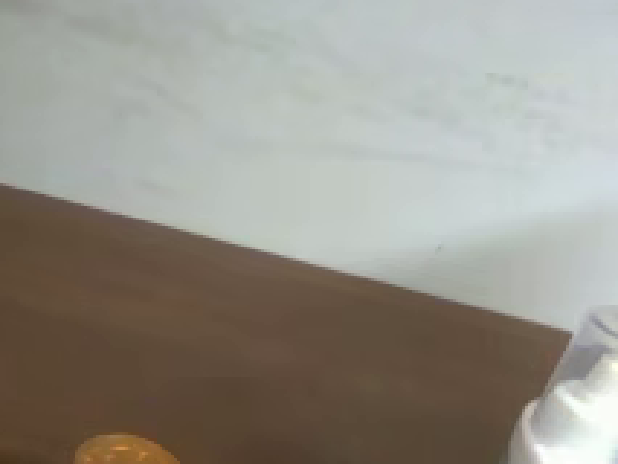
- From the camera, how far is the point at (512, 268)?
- 66.4 cm
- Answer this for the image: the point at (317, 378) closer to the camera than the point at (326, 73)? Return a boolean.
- True
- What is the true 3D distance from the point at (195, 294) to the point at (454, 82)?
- 20.7 cm
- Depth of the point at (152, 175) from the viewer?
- 62.8 cm
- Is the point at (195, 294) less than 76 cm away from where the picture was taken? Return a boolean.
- True
